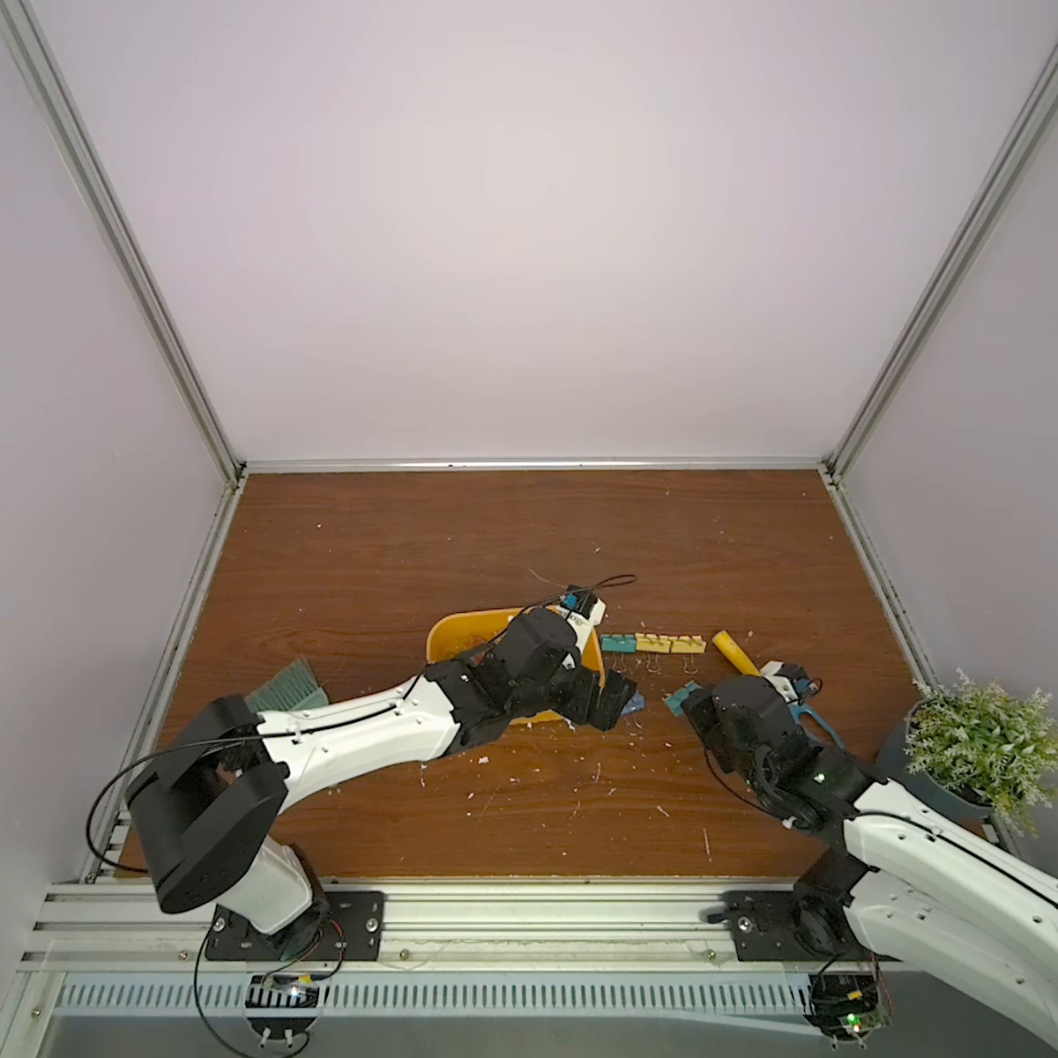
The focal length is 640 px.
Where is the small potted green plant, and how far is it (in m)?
(1036, 747), 0.684 m
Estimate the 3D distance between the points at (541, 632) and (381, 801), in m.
0.388
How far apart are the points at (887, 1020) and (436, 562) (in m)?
0.811
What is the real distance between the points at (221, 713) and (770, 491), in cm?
105.6
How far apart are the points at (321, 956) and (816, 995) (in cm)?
55.4
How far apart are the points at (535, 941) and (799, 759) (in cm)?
37.2
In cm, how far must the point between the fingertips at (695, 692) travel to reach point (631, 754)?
12.4
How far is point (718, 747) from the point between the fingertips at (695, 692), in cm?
12.7
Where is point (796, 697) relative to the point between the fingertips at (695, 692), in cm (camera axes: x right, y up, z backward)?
9.2, 1.9, 9.3
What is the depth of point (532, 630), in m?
0.626
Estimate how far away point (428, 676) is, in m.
0.609
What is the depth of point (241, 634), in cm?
102.0
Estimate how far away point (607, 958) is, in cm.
73.6
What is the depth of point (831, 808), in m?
0.566
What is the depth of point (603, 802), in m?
0.845
